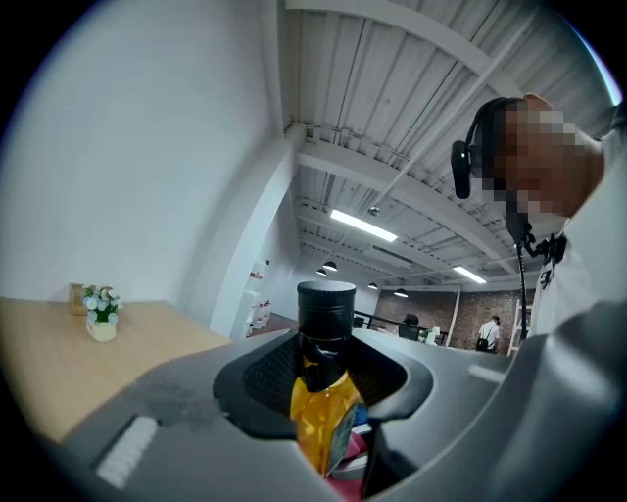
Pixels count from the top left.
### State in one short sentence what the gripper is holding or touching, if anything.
It seems to be holding or touching an object with a black cylindrical top and a shiny amber-yellow lower part.

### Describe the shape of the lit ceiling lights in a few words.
long, thin rectangles

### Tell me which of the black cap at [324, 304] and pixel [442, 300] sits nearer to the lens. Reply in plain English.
Should be the black cap at [324, 304].

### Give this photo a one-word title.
Workspace

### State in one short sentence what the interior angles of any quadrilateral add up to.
The interior angles of any quadrilateral add up to 360 degrees.

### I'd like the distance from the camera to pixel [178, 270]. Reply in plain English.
It's about 2.6 feet away.

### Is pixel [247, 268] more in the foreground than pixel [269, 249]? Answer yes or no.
Yes.

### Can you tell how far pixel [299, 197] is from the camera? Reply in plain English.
About 9.9 feet from the camera.

